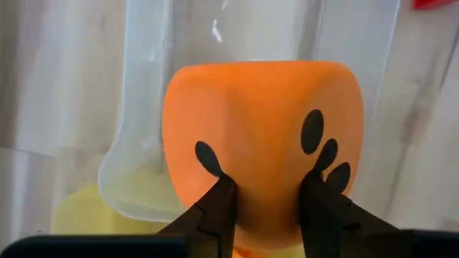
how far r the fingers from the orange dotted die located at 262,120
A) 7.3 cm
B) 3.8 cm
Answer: B
